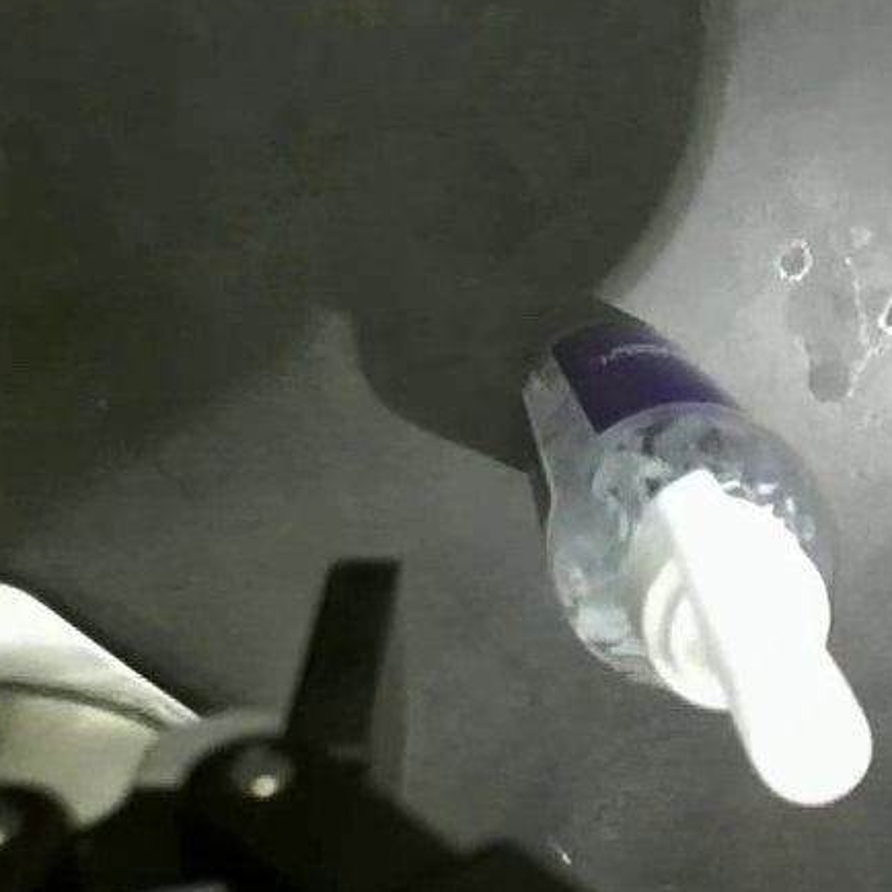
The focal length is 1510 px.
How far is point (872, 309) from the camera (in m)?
0.385
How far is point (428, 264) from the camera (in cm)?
37.7
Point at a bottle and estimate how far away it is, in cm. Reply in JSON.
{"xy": [689, 545], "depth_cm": 20.9}
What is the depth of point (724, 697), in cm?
19.1
